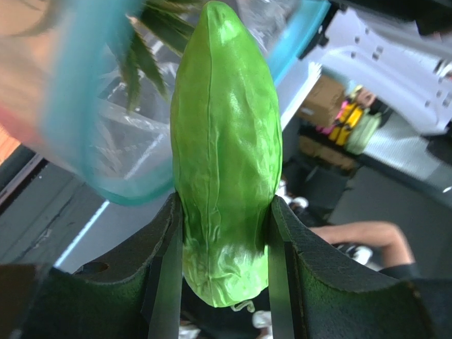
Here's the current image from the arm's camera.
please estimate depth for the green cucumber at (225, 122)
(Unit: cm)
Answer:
That's 11.4 cm.
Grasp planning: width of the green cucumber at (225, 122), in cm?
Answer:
That'd be about 4.1 cm.
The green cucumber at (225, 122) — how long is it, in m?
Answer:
That's around 0.117 m.
